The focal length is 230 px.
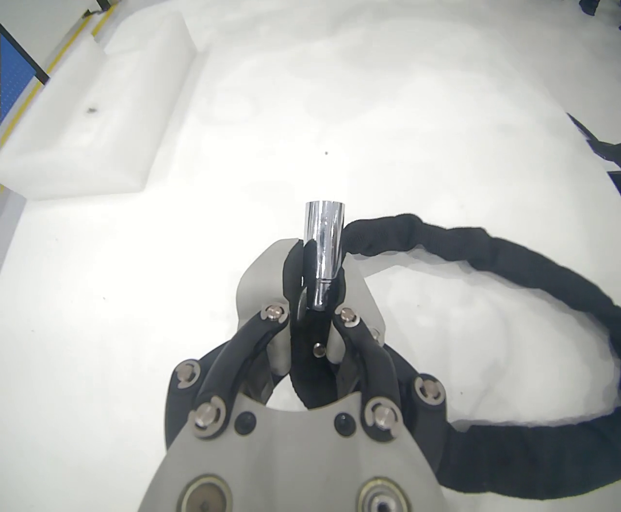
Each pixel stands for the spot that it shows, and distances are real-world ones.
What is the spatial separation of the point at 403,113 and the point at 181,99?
0.854ft

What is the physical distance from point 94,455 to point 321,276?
200mm

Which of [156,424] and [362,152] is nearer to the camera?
[156,424]

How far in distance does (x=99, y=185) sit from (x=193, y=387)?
9.74 inches

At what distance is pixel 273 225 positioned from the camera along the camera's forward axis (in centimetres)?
19.3

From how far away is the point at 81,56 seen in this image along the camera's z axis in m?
0.283

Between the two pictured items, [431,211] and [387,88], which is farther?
[387,88]

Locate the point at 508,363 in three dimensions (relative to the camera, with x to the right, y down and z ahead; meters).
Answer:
(0.129, 0.064, 0.134)

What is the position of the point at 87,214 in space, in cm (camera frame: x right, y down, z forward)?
(-21.4, -4.6, 22.6)

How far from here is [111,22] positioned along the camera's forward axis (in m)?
0.408

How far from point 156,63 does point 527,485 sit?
455mm

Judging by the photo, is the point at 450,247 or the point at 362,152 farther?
the point at 362,152

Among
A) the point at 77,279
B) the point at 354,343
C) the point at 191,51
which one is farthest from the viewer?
the point at 191,51

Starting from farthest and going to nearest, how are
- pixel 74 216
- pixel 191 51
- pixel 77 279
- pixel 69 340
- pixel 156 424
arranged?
1. pixel 191 51
2. pixel 74 216
3. pixel 77 279
4. pixel 69 340
5. pixel 156 424

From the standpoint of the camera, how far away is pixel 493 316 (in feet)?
0.476

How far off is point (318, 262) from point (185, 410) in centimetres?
7.2

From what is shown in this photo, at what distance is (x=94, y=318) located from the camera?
181 mm

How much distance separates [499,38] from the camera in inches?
9.87

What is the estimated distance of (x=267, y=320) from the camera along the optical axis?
0.085 metres

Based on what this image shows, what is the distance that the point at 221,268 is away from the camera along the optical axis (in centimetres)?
18.4

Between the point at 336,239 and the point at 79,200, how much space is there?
0.285 metres

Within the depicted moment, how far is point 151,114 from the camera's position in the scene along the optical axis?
0.783 ft

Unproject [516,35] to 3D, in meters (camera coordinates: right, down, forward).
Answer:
(0.277, -0.284, 0.251)
